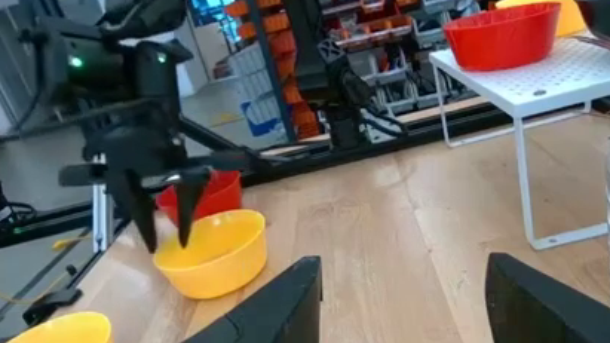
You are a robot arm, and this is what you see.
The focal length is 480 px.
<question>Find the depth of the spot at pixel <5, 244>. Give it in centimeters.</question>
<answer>83.0</answer>
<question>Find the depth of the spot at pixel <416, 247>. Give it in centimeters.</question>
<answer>46.6</answer>
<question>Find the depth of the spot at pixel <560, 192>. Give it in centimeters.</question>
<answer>48.1</answer>
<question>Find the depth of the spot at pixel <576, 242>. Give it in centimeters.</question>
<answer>39.7</answer>
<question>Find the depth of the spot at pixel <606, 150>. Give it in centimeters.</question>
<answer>53.7</answer>
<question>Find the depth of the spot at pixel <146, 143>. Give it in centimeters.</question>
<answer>44.9</answer>
